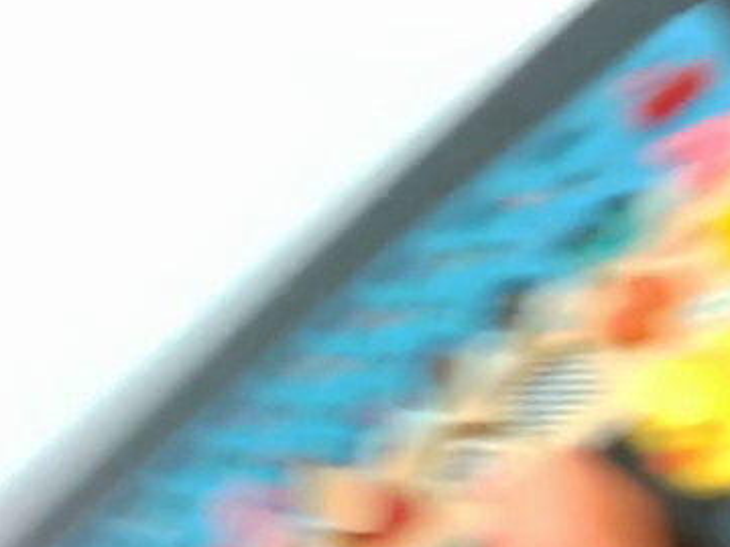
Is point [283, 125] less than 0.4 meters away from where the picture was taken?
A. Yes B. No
B
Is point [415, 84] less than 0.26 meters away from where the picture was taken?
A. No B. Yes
A
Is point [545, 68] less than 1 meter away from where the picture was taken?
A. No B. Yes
B
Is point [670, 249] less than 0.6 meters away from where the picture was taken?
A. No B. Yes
B
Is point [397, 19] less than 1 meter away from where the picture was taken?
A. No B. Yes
B
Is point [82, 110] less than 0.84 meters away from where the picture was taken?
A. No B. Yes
B
